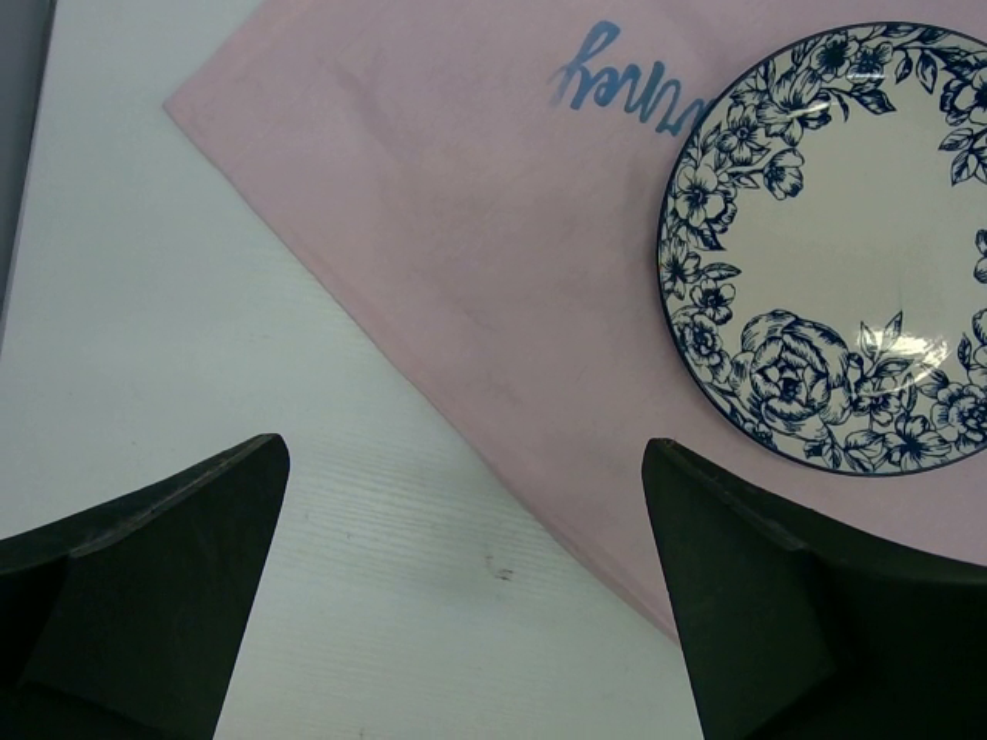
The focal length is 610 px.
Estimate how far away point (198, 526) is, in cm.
10.4
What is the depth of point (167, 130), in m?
0.310
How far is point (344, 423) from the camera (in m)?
0.315
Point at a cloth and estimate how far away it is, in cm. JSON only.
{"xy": [454, 161], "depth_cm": 30.5}
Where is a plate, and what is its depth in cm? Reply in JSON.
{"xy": [824, 216], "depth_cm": 30.1}
